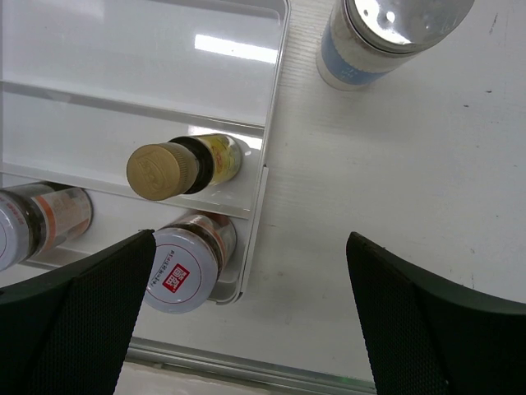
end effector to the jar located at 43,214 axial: 7 cm
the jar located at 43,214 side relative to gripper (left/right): left
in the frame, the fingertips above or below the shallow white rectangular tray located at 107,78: below
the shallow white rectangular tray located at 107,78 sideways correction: left: 14 cm
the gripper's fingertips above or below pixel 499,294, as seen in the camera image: above
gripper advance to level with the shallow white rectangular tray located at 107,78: 20 cm
